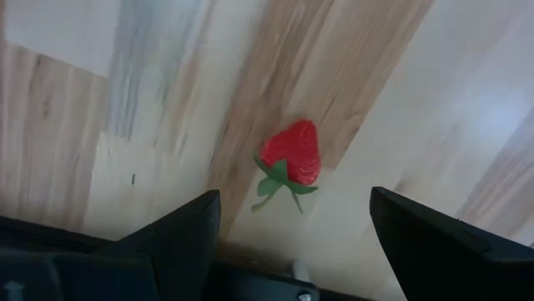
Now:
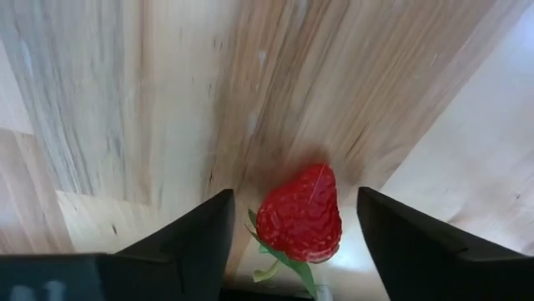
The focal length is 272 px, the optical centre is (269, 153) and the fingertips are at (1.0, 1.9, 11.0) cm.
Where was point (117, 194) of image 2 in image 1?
[149, 139]
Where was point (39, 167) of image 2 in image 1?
[97, 107]
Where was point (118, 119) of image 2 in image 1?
[174, 72]
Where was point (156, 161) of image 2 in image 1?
[189, 110]
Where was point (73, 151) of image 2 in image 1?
[130, 95]
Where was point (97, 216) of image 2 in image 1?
[123, 163]
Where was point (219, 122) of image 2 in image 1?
[241, 82]
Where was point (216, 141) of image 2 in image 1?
[237, 97]
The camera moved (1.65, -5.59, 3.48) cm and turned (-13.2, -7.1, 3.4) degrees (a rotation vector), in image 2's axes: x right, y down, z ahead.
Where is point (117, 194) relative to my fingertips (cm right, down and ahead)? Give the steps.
In image 1: (149, 139)
Lens distortion: small
Corrected for the turn = (149, 139) rotated by (13.2, 7.1, -3.4) degrees = (182, 83)
Shift in y = 83 − 194 = -111 px
Pixels from centre = 83 − 153 = -70 px
Depth = (focal length × move down − pixels from centre × move ahead) / shift = (272 × (-5.59) − (-70) × 3.48) / (-111) = (-1520.48 − (-243.6)) / (-111) = -1276.88 / (-111) = 11.5 cm
Right of the camera = (x − centre x) × depth / focal length = (117 − 269) × 11.5 / 272 = -6.4 cm
Down from the camera = (y − centre y) × depth / focal length = (194 − 153) × 11.5 / 272 = 1.7 cm
Offset = (right, down, depth) − fingertips = (-6.4, 1.7, 11.5) − (1.0, 1.9, 11.0) = (-7.4, -0.2, 0.5) cm
Is that point where the fingertips would close? no
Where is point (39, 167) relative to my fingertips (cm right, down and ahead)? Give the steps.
In image 1: (97, 107)
Lens distortion: small
Corrected for the turn = (97, 107) rotated by (13.2, 7.1, -3.4) degrees = (128, 54)
Shift in y = 54 − 167 = -113 px
Pixels from centre = 54 − 153 = -99 px
Depth = (focal length × move down − pixels from centre × move ahead) / shift = (272 × (-5.59) − (-99) × 3.48) / (-113) = (-1520.48 − (-344.52)) / (-113) = -1175.96 / (-113) = 10.4 cm
Right of the camera = (x − centre x) × depth / focal length = (39 − 269) × 10.4 / 272 = -8.8 cm
Down from the camera = (y − centre y) × depth / focal length = (167 − 153) × 10.4 / 272 = 0.5 cm
Offset = (right, down, depth) − fingertips = (-8.8, 0.5, 10.4) − (1.0, 1.9, 11.0) = (-9.8, -1.4, -0.6) cm
Is that point where the fingertips would close? no
